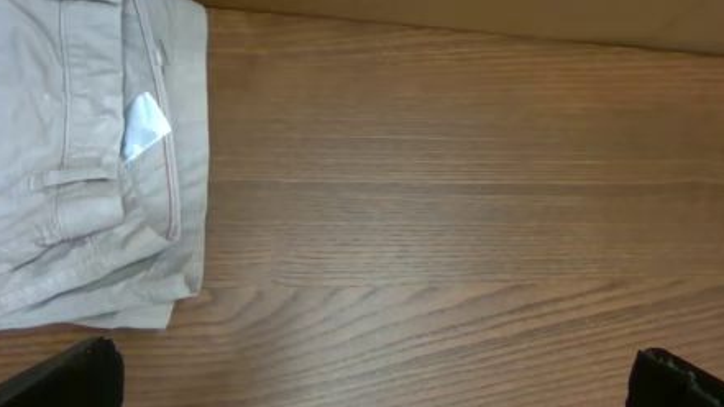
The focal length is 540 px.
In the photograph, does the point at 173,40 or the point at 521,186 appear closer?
the point at 173,40

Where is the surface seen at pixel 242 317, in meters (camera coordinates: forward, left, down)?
(0.425, 0.093, 0.089)

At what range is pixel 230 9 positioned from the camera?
49.0 centimetres

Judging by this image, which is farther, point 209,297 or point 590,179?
point 590,179

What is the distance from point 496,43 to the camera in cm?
54.1

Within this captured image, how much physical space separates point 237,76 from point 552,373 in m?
0.38

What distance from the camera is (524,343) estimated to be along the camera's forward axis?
18.31 inches

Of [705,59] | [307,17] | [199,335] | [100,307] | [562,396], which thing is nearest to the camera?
[100,307]

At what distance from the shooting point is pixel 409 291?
0.46m

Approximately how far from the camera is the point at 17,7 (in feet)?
1.17

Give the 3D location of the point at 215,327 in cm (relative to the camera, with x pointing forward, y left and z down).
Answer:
(41.9, 11.2, 9.5)

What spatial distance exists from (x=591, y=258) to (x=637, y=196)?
3.53 inches

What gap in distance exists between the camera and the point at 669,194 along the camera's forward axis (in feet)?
1.76

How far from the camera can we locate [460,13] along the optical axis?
0.51 m

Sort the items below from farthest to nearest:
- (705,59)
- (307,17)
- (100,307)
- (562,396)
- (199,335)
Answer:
(705,59) → (307,17) → (562,396) → (199,335) → (100,307)

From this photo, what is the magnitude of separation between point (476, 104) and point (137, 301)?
0.34 metres

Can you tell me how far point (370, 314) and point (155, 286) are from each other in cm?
17.0

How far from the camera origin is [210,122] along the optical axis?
46.0cm

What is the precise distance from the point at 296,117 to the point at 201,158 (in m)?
0.10

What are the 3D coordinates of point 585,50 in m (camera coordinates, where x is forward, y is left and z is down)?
(0.563, -0.243, -0.167)

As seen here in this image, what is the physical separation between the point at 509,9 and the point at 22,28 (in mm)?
403

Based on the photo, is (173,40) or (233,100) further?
(233,100)

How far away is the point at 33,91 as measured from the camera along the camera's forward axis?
14.49 inches
